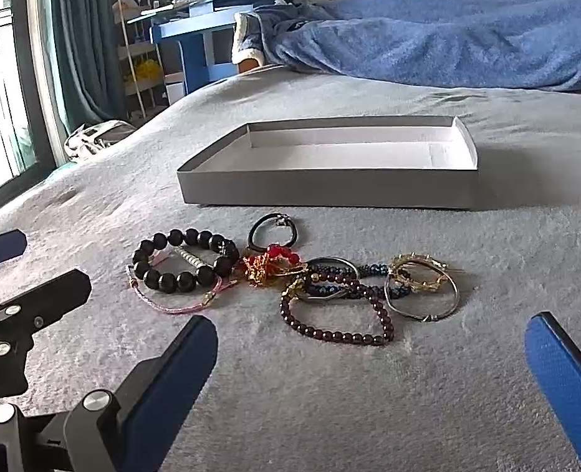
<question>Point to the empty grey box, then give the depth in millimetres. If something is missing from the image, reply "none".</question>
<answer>x=329, y=189, 337 mm</answer>
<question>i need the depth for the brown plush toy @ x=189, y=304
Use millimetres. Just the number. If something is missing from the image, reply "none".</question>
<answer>none</answer>
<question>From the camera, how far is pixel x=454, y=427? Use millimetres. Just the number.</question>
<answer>144</answer>
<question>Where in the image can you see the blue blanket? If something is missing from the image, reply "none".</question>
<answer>x=472, y=36</answer>
